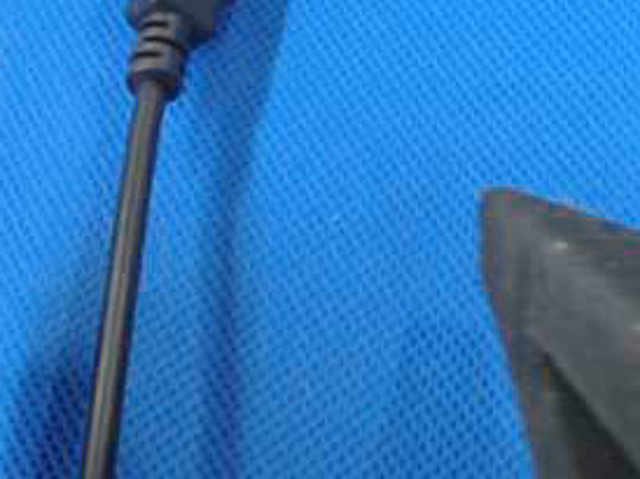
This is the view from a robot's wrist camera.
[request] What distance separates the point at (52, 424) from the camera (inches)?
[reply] 6.8 inches.
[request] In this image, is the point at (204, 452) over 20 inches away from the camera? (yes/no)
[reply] No.
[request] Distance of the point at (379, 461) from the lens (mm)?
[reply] 170 millimeters.
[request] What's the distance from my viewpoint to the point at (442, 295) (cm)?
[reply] 17.9 centimeters.
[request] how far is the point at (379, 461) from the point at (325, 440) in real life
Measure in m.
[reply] 0.006 meters.
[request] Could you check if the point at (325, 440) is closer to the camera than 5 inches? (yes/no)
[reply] No.
